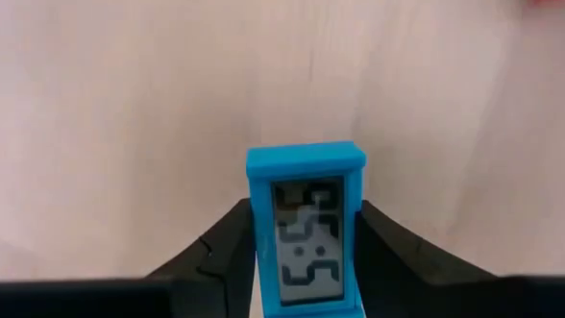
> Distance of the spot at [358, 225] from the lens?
0.089 meters
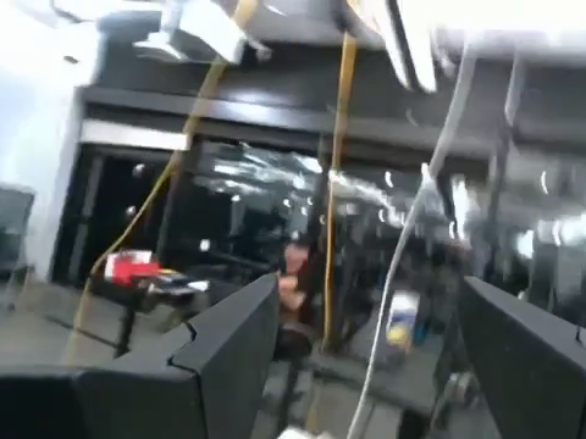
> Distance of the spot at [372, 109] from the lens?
3.649 meters
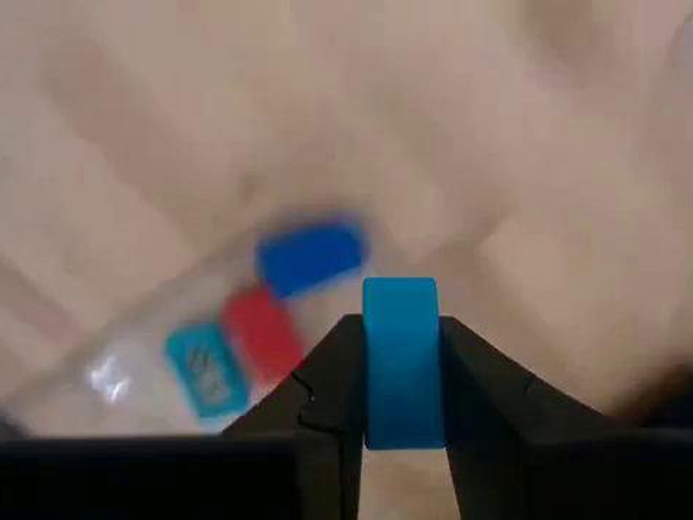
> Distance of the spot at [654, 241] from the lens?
0.302 meters
